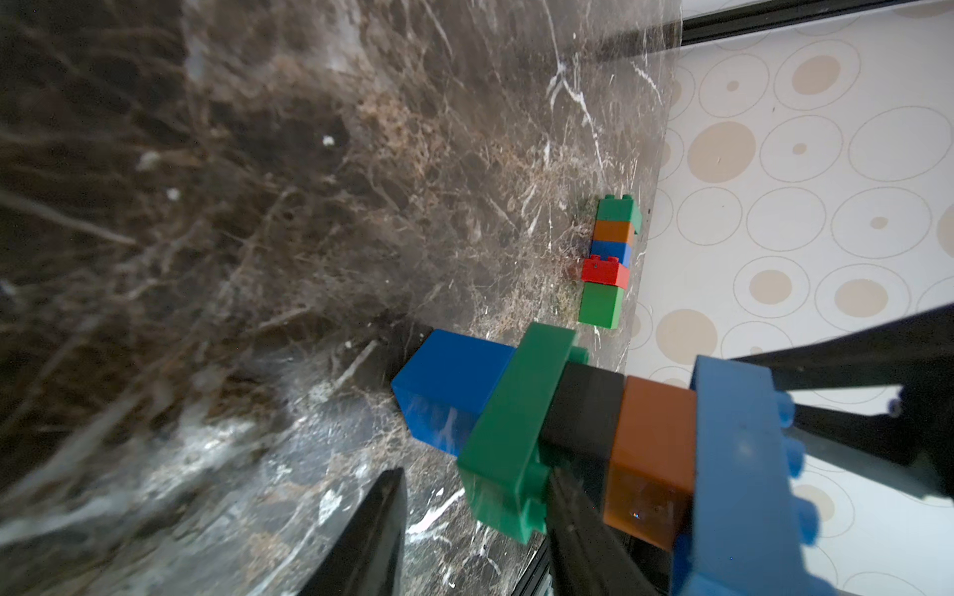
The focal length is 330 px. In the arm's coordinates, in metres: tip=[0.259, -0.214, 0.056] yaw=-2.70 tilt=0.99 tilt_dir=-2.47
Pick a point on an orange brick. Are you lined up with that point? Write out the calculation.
Orange brick: pixel (651, 479)
Where the gripper would land, going straight down: (473, 487)
Offset right in the picture ≈ 0.019 m
Offset up in the picture ≈ 0.010 m
Picture right, in the arm's axes = (cos(yaw), sin(yaw)) = (cos(-2.70), sin(-2.70)) = (-0.904, -0.427)
Picture up, in the arm's axes = (-sin(yaw), cos(yaw)) = (0.427, -0.904)
Move = offset right × picture right + offset up × picture up = 0.019 × (-0.904, -0.427) + 0.010 × (0.427, -0.904) = (-0.013, -0.017) m
Goal = tip + move = (0.259, -0.214) + (-0.013, -0.017) = (0.246, -0.231) m
Length of the move = √((-0.013)² + (-0.017)²) = 0.021 m
Lined up (within 0.02 m)? 0.021 ≥ 0.02, so no
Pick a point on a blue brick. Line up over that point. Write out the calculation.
Blue brick: pixel (442, 388)
Where the gripper would land, going straight down: (473, 487)
Offset right in the picture ≈ 0.020 m (measured parallel to the ground, though from here the point appears left of the landing spot)
Offset up in the picture ≈ 0.012 m
Picture right, in the arm's axes = (cos(yaw), sin(yaw)) = (cos(-2.70), sin(-2.70)) = (-0.904, -0.427)
Picture up, in the arm's axes = (-sin(yaw), cos(yaw)) = (0.427, -0.904)
Move = offset right × picture right + offset up × picture up = 0.020 × (-0.904, -0.427) + 0.012 × (0.427, -0.904) = (-0.013, -0.019) m
Goal = tip + move = (0.259, -0.214) + (-0.013, -0.019) = (0.246, -0.233) m
Length of the move = √((-0.013)² + (-0.019)²) = 0.023 m
Lined up before the move (within 0.02 m)? 0.023 ≥ 0.02, so no
